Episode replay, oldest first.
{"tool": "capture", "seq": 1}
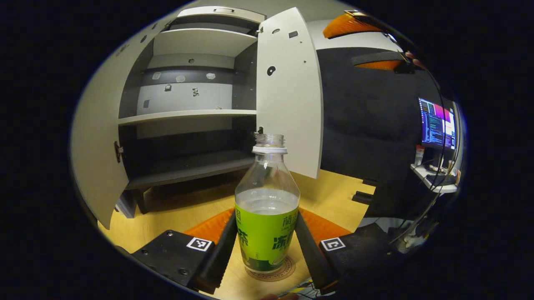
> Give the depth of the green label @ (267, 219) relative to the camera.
3.6 in
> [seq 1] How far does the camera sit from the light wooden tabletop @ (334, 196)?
16.7 in
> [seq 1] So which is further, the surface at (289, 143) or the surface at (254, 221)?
The surface at (289, 143)
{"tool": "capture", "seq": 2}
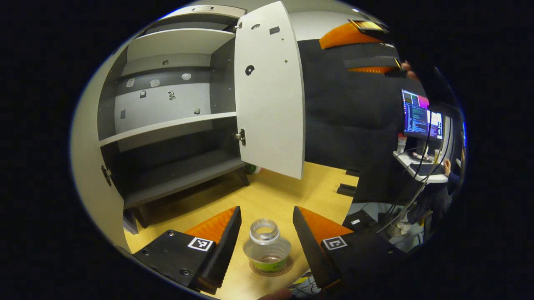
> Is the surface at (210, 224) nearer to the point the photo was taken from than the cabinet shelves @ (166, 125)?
Yes
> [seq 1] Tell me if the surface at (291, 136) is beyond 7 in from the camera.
Yes
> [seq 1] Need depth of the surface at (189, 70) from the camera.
17.9 in
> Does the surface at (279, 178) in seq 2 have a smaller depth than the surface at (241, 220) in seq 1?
No
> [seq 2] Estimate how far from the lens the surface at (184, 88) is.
18.6 in
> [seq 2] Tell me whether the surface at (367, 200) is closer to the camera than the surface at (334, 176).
No
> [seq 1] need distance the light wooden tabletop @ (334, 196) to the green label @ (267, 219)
17.1 in
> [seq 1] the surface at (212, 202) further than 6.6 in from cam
Yes
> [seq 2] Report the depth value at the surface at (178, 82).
17.2 in
